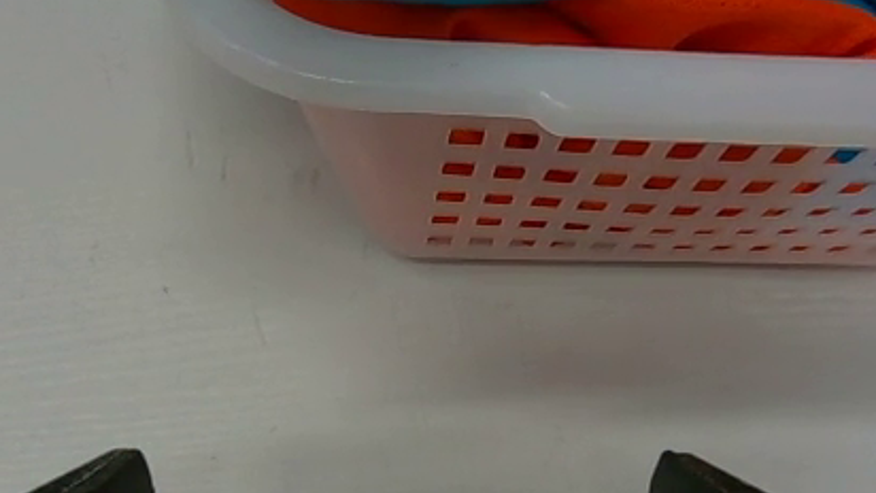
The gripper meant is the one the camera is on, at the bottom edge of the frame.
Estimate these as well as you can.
> Estimate the distance from the fingertips to the basket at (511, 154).
(A) 10.0cm
(B) 6.5cm
B
